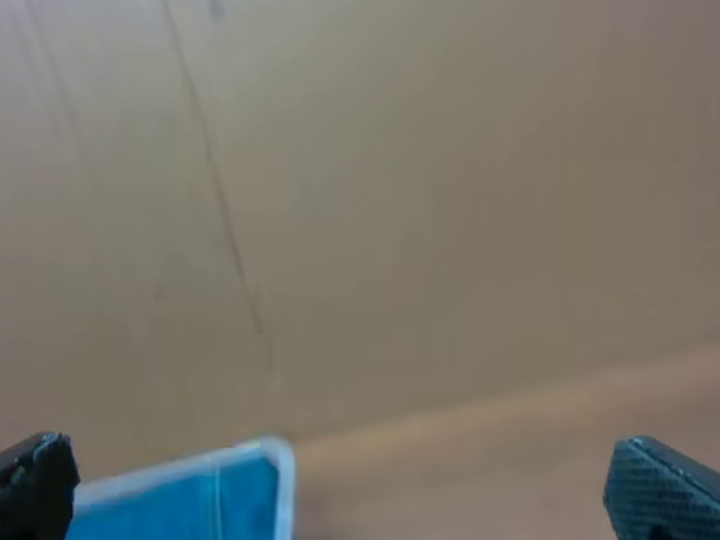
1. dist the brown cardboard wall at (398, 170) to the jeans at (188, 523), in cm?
About 40.1 centimetres.
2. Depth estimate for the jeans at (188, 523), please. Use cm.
43.2 centimetres from the camera.
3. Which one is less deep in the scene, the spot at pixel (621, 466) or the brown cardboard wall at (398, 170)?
The spot at pixel (621, 466) sits closer.
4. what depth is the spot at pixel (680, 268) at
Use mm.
Its depth is about 688 millimetres.
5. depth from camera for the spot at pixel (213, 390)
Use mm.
Approximately 700 millimetres.
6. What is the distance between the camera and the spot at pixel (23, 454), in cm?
Roughly 8.0 centimetres from the viewpoint.
